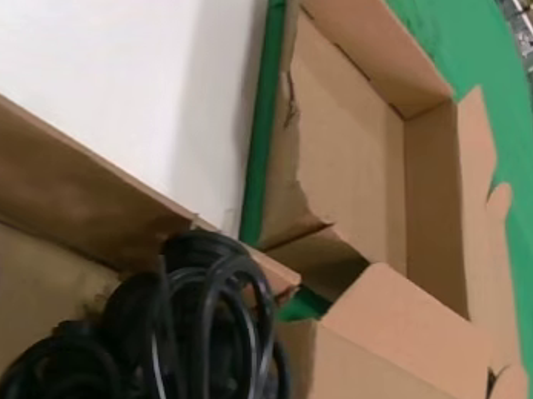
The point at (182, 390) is eight centimetres above the table.
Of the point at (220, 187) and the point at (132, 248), the point at (220, 187) is lower.
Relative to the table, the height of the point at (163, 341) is eight centimetres.
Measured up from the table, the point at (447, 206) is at four centimetres.
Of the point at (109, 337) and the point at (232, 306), the point at (232, 306) is higher.
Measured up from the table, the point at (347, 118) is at zero centimetres.
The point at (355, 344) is five centimetres above the table.
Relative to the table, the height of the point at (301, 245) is four centimetres.
